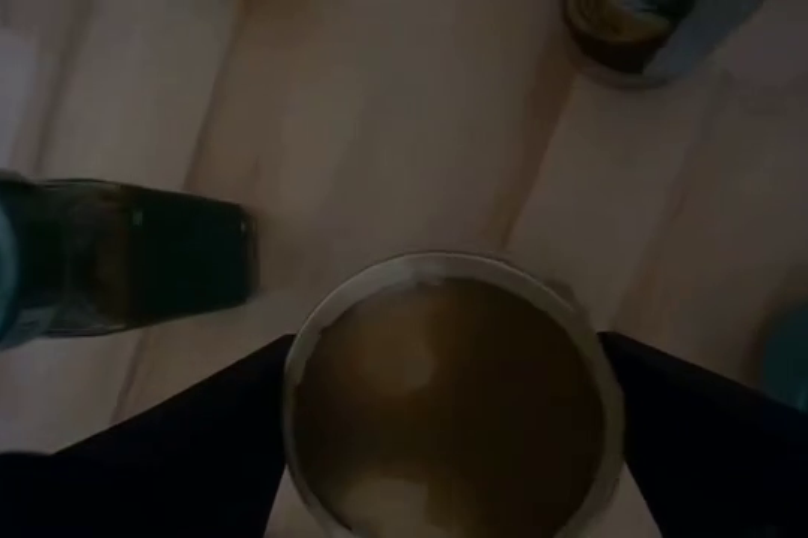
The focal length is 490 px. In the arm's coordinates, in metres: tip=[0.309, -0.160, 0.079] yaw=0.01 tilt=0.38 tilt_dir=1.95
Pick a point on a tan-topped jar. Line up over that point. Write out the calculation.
Tan-topped jar: at (448, 396)
Spot straight below the gripper: (452, 357)
Gap right in the image: about 0.000 m
Gap up in the image: about -0.004 m
Image right, in the arm's axes = (cos(yaw), sin(yaw)) = (cos(0.01), sin(0.01)) = (1.000, 0.010)
Image up, in the arm's axes = (-sin(yaw), cos(yaw)) = (-0.010, 1.000)
Move = gap right * image right + gap up * image up = 0.000 * (1.000, 0.010) + (-0.004) * (-0.010, 1.000) = (0.000, -0.004) m
Goal = tip + move = (0.309, -0.160) + (0.000, -0.004) = (0.309, -0.164) m
Distance to move = sqrt(0.000^2 + (-0.004)^2) = 0.004 m
Lined up before the move (within 0.02 m)? 0.004 < 0.02, so yes
